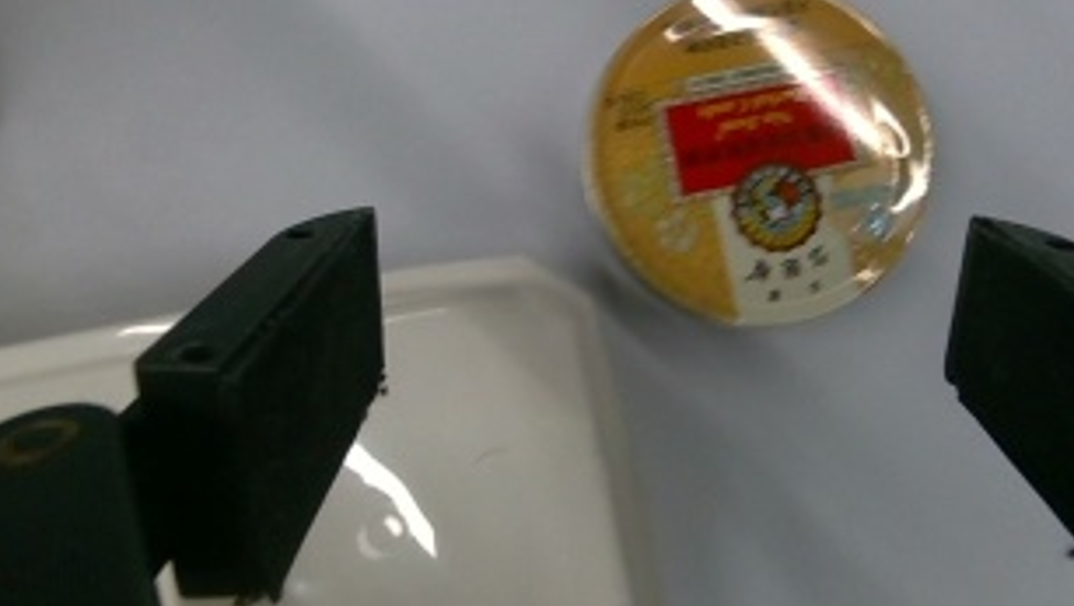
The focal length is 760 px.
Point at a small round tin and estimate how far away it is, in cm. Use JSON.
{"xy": [757, 159], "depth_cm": 15.4}
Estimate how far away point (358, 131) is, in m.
0.173
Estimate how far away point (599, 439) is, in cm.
17.1
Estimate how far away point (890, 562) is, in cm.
17.0
